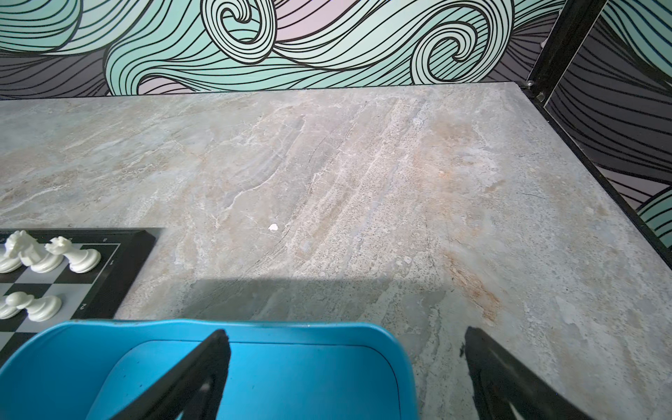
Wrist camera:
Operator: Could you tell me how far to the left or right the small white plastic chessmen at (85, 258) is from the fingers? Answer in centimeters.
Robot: Approximately 20 cm left.
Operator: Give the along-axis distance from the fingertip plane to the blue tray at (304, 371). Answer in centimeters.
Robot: Around 3 cm forward.
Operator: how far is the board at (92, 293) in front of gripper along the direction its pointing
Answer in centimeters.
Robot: Something like 7 cm.
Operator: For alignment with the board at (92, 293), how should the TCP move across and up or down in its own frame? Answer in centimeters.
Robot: Go 18 cm left and 4 cm down.
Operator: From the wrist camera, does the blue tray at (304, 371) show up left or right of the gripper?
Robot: From what I can see, left.
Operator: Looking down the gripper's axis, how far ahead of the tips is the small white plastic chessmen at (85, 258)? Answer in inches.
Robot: Approx. 3 in.
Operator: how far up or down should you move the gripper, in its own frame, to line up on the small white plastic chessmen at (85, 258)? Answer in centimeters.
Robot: The gripper should go 3 cm down.
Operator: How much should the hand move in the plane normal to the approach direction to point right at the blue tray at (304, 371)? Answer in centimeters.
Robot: It's 2 cm left and 7 cm down.
